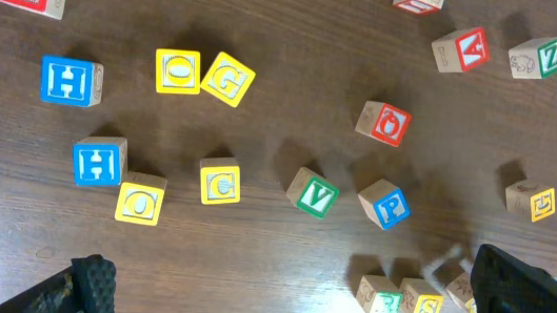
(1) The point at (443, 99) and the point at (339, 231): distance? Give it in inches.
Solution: 6.5 in
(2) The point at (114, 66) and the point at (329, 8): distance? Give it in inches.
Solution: 7.1 in
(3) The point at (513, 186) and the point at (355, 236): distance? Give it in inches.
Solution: 7.5 in
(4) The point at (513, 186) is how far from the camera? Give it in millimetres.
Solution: 371 mm
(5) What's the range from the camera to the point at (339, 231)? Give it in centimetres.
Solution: 33.7 cm
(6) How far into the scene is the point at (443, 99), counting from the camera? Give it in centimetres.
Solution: 33.1 cm
